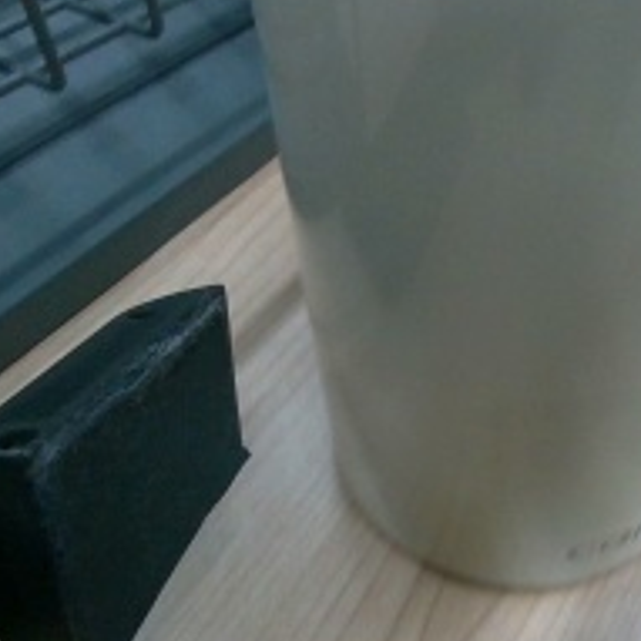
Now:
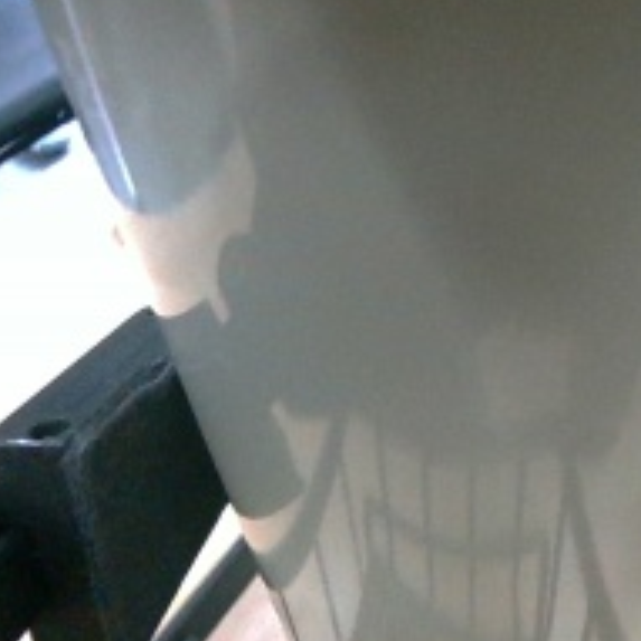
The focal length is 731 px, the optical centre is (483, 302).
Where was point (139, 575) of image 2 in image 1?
on the gripper
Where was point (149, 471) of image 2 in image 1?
on the gripper
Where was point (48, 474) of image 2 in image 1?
on the gripper
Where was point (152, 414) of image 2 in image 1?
on the gripper
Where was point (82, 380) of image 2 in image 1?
on the gripper
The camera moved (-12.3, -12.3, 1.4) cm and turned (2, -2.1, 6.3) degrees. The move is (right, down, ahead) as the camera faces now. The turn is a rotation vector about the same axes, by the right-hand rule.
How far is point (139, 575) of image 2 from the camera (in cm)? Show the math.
In image 1: it moves with the camera, so can't triangulate
Depth ≈ 7.5 cm
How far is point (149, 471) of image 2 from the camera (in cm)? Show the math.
In image 1: it moves with the camera, so can't triangulate
Depth ≈ 7.4 cm
